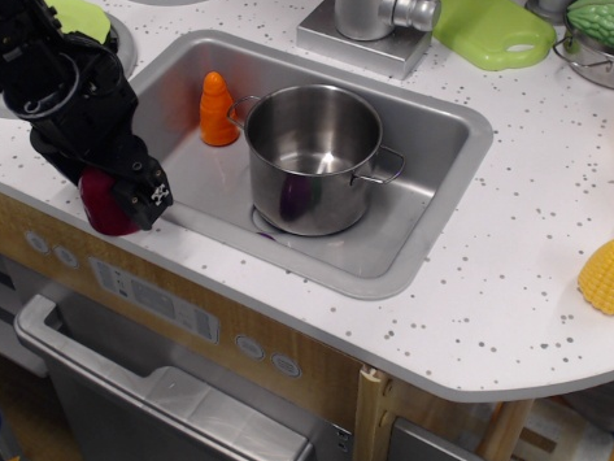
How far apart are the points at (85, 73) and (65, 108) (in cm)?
2.2
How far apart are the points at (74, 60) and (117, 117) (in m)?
0.043
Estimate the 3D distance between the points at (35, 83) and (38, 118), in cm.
1.8
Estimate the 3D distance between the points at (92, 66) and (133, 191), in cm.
7.0
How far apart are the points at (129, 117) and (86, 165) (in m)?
0.077
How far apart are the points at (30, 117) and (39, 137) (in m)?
0.072
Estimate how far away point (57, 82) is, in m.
0.377
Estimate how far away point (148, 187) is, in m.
0.420
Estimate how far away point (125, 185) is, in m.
0.424
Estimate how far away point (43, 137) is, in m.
0.451
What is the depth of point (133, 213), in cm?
43.7
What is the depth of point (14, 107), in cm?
38.4
